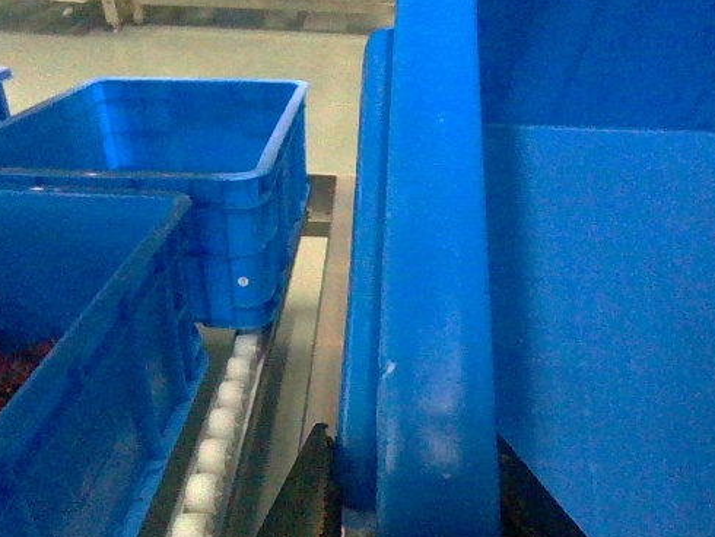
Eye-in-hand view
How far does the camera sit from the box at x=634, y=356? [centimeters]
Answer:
~24.9 cm
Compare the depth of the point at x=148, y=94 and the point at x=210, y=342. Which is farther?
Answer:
the point at x=148, y=94
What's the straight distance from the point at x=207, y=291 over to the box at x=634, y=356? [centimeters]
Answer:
~40.9 cm
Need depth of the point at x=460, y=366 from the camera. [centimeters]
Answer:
~7.8 cm
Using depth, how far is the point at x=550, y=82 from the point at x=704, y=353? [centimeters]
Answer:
~14.6 cm
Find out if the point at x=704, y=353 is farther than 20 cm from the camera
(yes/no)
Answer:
yes
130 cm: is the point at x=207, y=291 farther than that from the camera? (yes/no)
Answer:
no
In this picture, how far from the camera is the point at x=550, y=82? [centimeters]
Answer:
~29.7 cm
